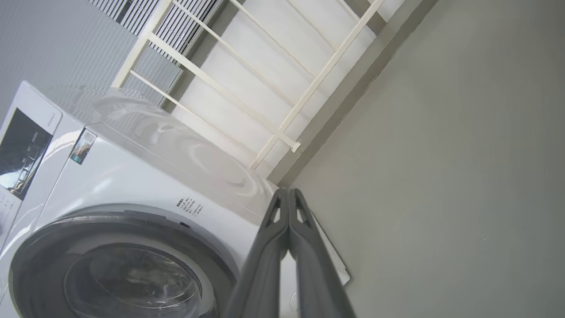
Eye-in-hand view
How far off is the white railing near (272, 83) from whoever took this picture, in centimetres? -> 116.9 centimetres
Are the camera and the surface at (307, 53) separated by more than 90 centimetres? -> yes
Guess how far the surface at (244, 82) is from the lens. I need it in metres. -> 1.152 metres
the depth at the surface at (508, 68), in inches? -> 21.7 inches
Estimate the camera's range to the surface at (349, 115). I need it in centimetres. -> 114.8 centimetres
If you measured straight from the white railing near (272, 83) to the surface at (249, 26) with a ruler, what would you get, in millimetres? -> 293 millimetres
